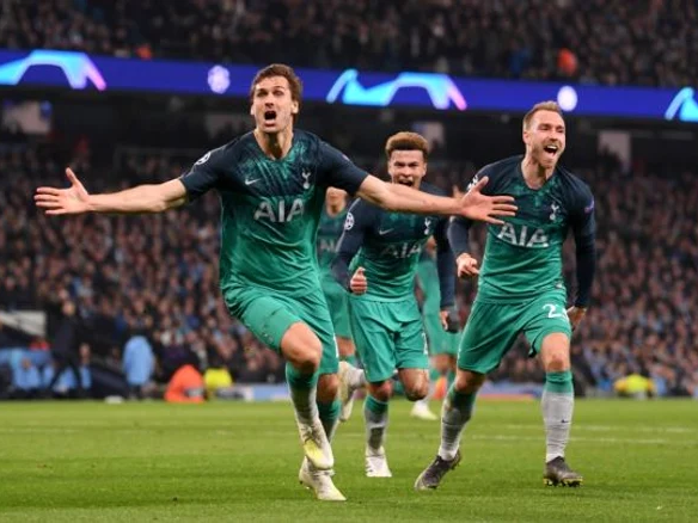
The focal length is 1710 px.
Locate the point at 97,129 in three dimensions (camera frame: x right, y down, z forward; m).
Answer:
(-6.60, -3.46, 44.93)

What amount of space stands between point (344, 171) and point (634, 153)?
139 feet

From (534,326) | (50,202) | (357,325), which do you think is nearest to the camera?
(50,202)

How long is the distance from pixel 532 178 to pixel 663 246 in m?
35.5

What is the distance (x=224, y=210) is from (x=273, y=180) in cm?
42

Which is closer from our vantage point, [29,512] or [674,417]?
[29,512]

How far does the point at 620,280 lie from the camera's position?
43.7 metres

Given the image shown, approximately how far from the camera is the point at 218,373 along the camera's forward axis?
1353 inches

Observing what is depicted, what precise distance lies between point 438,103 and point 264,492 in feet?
106

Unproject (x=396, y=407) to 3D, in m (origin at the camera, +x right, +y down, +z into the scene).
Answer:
(0.78, 2.42, 28.32)

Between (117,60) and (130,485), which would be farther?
(117,60)

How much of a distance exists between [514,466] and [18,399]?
2101 centimetres

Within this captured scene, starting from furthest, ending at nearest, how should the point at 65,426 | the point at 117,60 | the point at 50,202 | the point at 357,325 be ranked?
1. the point at 117,60
2. the point at 65,426
3. the point at 357,325
4. the point at 50,202

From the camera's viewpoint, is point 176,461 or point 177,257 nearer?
point 176,461

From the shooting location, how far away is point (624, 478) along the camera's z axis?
12.2 m

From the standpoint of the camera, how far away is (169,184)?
983 cm

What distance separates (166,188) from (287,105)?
94 cm

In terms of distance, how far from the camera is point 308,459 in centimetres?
1014

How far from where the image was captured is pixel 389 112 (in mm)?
46007

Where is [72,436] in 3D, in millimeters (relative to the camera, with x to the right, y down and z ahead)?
(-3022, 1912, 18702)

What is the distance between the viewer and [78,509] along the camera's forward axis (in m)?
9.52

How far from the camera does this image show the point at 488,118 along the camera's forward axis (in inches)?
1929

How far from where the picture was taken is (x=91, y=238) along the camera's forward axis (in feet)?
125
